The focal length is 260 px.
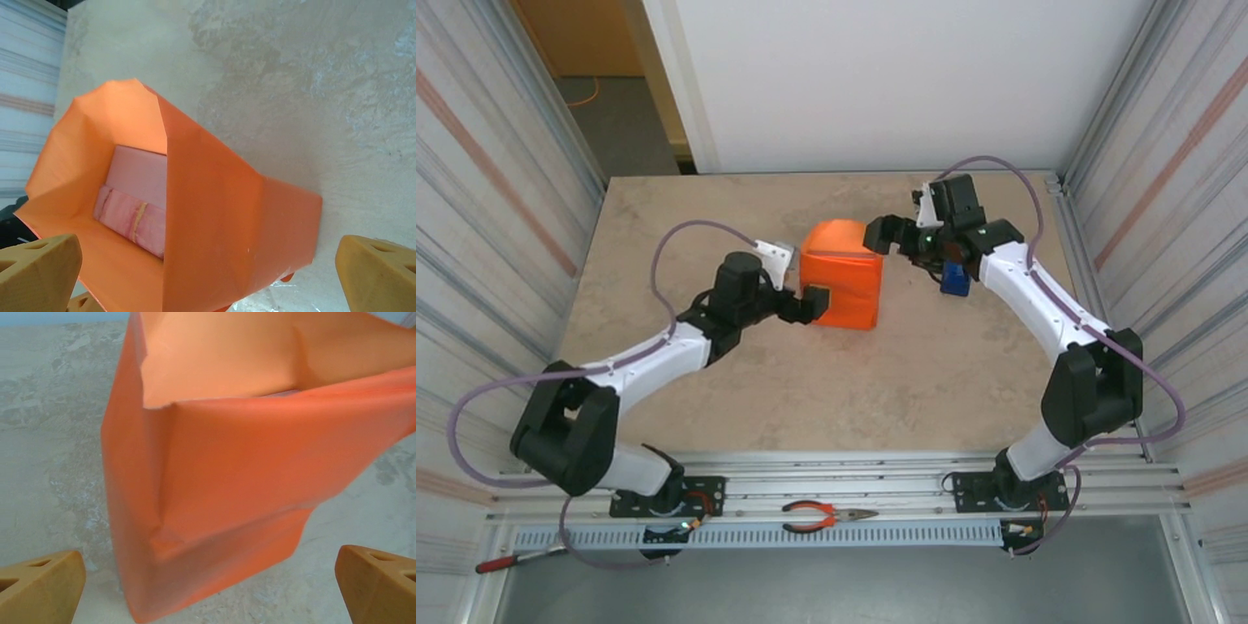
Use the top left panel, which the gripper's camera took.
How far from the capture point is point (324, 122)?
0.263 meters

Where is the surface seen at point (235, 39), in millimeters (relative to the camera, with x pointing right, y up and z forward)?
(39, 154, 341)

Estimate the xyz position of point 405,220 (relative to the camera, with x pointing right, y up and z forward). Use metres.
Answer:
(0.170, -0.056, 0.216)

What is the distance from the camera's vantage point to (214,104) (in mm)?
351

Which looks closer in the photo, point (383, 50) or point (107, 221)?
point (107, 221)

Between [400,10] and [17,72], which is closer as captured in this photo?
[400,10]

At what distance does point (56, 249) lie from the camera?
0.082m

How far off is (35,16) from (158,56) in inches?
17.47

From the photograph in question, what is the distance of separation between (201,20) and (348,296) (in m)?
0.390

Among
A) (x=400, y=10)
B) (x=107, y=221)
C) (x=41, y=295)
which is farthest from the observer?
(x=400, y=10)

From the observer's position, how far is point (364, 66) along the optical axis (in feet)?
0.807

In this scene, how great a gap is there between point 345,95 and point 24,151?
2.378ft

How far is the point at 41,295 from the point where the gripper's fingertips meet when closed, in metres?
0.054

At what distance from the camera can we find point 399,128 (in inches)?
8.86

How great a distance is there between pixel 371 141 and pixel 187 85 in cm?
25.1

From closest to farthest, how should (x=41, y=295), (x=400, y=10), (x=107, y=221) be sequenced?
(x=41, y=295), (x=107, y=221), (x=400, y=10)

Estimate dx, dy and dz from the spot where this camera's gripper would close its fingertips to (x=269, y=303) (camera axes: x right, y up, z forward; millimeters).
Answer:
(68, -129, 185)

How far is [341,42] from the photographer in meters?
0.260

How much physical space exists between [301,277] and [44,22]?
2.620 feet

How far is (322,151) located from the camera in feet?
0.859

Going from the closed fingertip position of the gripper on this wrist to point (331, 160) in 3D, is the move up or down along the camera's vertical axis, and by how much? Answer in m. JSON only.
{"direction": "up", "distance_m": 0.027}

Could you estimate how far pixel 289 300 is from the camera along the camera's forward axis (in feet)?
0.875

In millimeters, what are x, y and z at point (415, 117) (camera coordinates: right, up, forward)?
(181, 31, 219)

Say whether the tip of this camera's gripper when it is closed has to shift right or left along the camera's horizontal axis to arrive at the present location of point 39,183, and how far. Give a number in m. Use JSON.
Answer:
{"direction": "left", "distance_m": 0.140}

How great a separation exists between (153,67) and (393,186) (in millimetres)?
379

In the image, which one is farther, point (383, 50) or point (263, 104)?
point (263, 104)

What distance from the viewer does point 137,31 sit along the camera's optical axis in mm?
476
